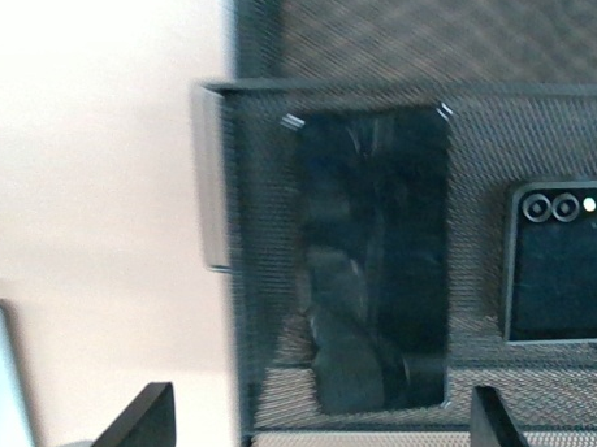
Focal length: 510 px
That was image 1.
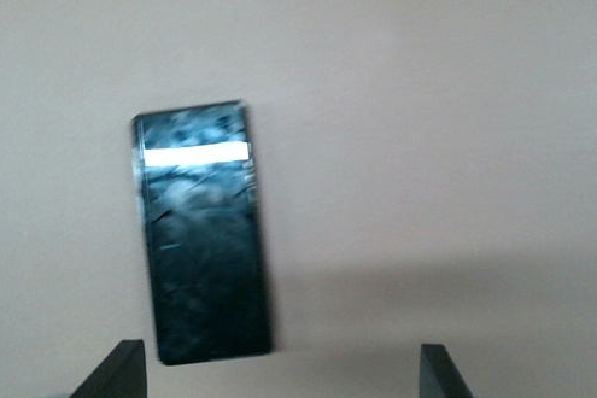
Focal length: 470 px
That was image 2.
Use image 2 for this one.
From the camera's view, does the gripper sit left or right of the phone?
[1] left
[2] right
[2]
